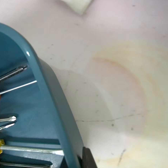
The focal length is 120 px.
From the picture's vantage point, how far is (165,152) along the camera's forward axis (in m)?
0.125

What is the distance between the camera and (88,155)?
82 millimetres

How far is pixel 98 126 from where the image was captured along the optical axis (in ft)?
0.440

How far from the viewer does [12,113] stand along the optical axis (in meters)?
0.141

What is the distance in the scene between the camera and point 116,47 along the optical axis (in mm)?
134

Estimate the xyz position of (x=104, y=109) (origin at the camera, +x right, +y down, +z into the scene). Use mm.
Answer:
(22, 26, 134)

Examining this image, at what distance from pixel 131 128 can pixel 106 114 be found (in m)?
0.029

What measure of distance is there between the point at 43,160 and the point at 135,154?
0.335ft

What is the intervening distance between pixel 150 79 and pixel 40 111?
4.92 inches

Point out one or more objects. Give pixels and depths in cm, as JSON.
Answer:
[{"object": "bare steel screwdriver shafts", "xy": [31, 149], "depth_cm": 13.3}]

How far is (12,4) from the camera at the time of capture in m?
0.153

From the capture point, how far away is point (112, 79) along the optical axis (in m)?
0.134

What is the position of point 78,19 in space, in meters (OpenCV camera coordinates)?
(-0.007, -0.069, 0.141)

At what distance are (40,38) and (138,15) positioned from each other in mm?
112

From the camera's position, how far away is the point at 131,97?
131 millimetres
